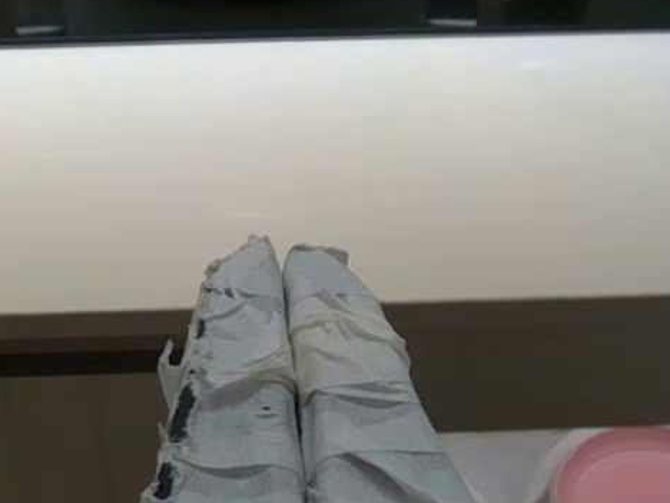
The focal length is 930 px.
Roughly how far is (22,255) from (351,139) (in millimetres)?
202

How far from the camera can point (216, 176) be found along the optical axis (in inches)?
19.93

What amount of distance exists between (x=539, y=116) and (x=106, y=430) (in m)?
0.311

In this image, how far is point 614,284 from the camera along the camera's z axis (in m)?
0.453

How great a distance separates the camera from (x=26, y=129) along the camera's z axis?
534 mm

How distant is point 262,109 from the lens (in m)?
0.567

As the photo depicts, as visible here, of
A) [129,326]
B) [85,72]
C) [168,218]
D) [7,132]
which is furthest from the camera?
[85,72]

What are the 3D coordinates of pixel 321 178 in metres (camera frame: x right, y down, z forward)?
(-0.009, -0.038, 0.510)

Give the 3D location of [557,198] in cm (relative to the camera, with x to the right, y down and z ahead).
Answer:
(11.2, -2.6, 50.9)

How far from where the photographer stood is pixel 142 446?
18.14 inches

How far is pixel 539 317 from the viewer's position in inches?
17.64

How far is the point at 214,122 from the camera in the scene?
552mm

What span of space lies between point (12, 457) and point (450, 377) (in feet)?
0.735

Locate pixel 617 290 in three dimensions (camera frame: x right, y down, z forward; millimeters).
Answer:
(127, 19, 451)

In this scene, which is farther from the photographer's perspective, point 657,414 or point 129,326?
point 657,414

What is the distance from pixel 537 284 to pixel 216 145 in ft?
0.638

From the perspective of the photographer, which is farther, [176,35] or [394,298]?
[176,35]

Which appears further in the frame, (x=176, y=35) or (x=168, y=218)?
(x=176, y=35)

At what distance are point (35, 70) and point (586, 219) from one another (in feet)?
1.138

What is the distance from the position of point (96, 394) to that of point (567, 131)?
309 mm

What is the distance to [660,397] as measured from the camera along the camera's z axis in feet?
1.640

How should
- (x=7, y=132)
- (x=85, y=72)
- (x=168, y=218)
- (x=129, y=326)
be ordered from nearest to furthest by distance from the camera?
(x=129, y=326) → (x=168, y=218) → (x=7, y=132) → (x=85, y=72)

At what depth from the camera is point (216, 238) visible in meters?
0.460
